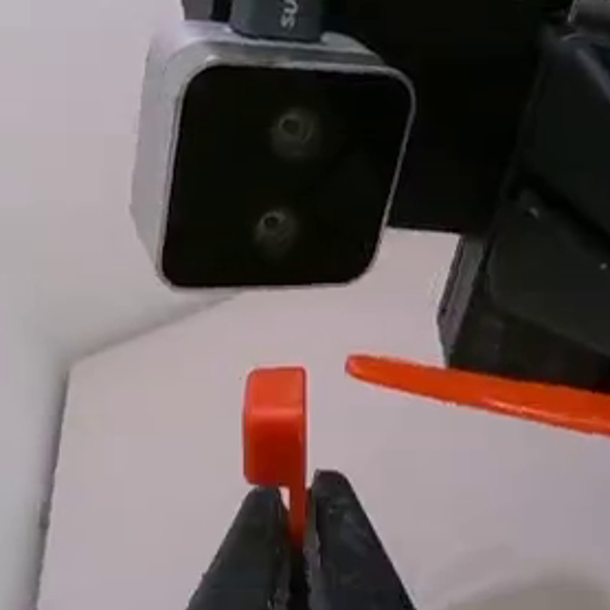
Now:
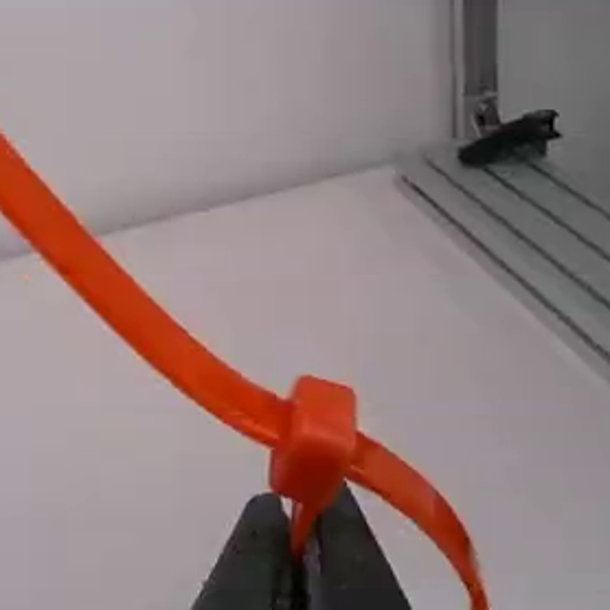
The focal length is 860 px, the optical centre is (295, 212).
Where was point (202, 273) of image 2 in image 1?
hidden
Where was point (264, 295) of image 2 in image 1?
hidden
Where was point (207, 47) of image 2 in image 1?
hidden
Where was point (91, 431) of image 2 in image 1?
[399, 409]
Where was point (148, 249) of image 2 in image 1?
[412, 247]
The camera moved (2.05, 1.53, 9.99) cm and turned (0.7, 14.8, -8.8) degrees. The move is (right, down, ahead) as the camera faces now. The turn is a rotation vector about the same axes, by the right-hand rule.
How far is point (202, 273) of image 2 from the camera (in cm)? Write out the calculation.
Same point in image 1: hidden, so can't triangulate
Estimated depth: about 77.8 cm
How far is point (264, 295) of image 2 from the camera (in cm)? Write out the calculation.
Same point in image 1: hidden, so can't triangulate
Estimated depth: about 73.6 cm
